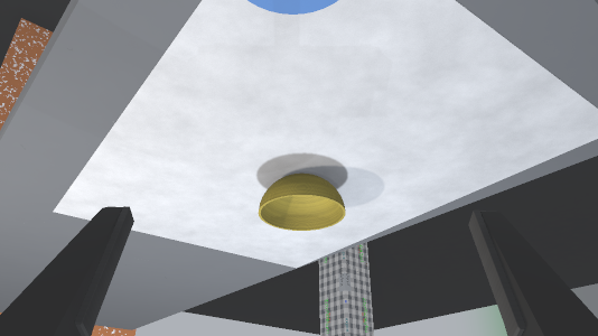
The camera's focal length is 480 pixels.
Query: is the spot at pixel (283,263) behind the bowl at (301,207) depth-wise
Options: No | Yes
Result: Yes
Query: Which object has the greater depth, the spot at pixel (192,171) or the spot at pixel (35,50)?
Options: the spot at pixel (192,171) | the spot at pixel (35,50)
Result: the spot at pixel (35,50)
Query: The spot at pixel (486,22) is how far from the camera?
Options: 981 millimeters | 385 millimeters | 615 millimeters
Result: 385 millimeters
Query: Distance of the spot at pixel (24,21) from the lens?
Options: 1611 millimeters | 3316 millimeters
Result: 1611 millimeters
Query: camera to the spot at pixel (561,130) distance pls
Options: 519 millimeters | 1069 millimeters
Result: 519 millimeters
Query: The spot at pixel (3,298) is how far from the camera?
Options: 5089 millimeters | 1131 millimeters | 533 millimeters | 2399 millimeters
Result: 1131 millimeters
Query: Straight-line distance, the bowl at (301,207) to the spot at pixel (35,50)?
Options: 2989 millimeters | 629 millimeters | 1371 millimeters | 6515 millimeters
Result: 1371 millimeters
Query: what's the real distance the spot at pixel (486,22) to the spot at pixel (3,298)
Options: 810 millimeters | 2690 millimeters | 1209 millimeters | 1803 millimeters
Result: 1209 millimeters
